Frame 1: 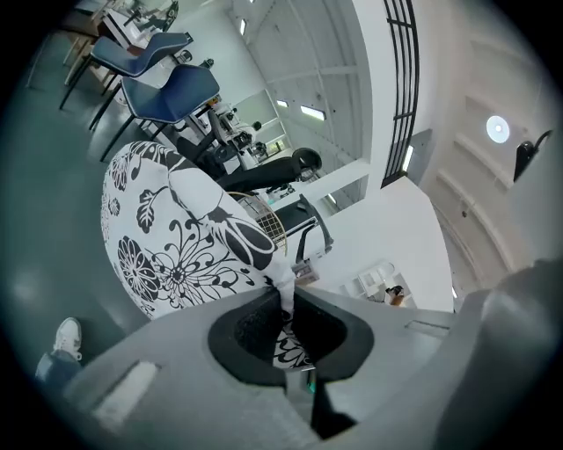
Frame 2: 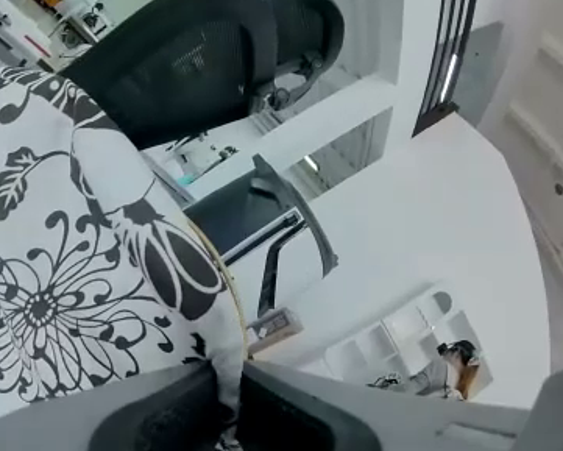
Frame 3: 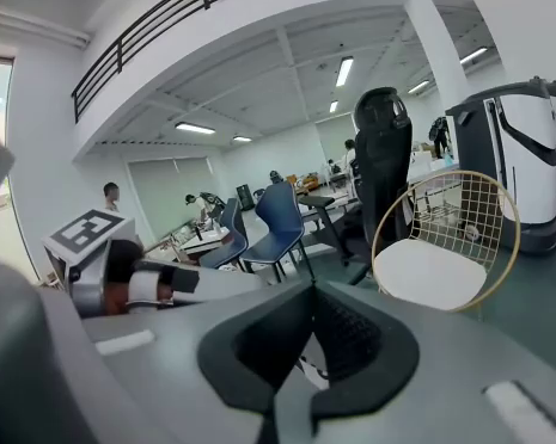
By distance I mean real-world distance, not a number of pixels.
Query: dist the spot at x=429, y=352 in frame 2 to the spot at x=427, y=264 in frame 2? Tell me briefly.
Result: roughly 0.76 m
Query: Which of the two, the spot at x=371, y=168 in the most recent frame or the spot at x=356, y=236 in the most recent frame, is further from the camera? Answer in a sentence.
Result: The spot at x=356, y=236 in the most recent frame sits farther back.
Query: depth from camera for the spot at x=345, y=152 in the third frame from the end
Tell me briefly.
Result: Looks like 2.86 m.
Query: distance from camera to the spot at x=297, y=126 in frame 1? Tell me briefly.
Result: About 4.40 m.
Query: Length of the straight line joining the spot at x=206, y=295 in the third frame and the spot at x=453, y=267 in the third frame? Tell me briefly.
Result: approx 0.70 m
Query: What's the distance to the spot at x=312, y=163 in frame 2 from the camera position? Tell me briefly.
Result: Close to 4.64 m.
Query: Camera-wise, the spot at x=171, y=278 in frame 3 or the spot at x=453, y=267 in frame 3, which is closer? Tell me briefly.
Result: Closer: the spot at x=171, y=278 in frame 3
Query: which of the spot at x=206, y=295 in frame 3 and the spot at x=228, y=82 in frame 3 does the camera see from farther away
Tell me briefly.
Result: That would be the spot at x=228, y=82 in frame 3.
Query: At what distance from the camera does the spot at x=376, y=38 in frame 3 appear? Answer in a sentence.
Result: The camera is 1.68 m from the spot at x=376, y=38 in frame 3.
